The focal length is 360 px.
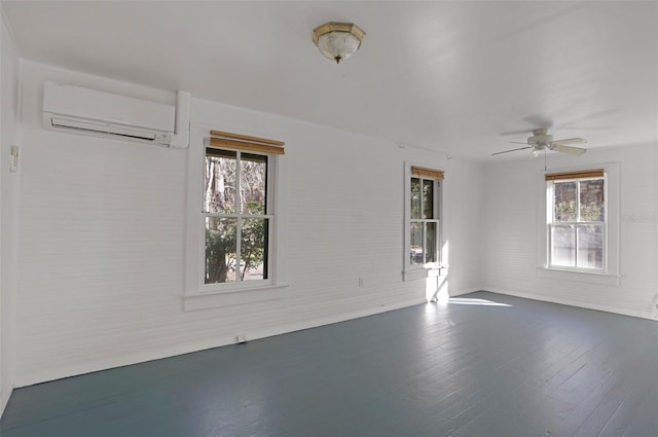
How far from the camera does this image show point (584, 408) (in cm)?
249

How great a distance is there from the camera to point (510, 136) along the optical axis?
4.81 metres

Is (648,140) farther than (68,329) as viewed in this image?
Yes

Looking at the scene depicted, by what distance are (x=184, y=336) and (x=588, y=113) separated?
4691mm

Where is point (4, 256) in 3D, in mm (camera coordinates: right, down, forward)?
(-2108, 247, 2342)

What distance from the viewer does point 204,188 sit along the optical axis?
3648 millimetres

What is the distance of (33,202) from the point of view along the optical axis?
9.13ft

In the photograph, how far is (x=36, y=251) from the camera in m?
2.79

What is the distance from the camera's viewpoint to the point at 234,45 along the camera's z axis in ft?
8.13

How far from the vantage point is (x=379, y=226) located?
516 centimetres

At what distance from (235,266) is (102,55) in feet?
7.24

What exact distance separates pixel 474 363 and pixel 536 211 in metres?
3.94

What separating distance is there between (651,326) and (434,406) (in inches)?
158

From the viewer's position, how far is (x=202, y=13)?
2.11m

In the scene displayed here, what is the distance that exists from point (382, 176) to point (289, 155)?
5.26 feet

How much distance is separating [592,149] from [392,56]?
15.3 ft

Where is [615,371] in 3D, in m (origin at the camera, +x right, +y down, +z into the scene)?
(2.47, 1.32, 3.12)

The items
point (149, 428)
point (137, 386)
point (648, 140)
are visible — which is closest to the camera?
point (149, 428)

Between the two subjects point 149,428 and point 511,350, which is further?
point 511,350

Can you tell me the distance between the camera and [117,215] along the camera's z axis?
10.3 ft

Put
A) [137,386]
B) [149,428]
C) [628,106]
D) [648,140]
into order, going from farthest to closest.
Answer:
[648,140] → [628,106] → [137,386] → [149,428]

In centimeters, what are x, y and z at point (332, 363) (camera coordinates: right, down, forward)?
(3, 131, 325)
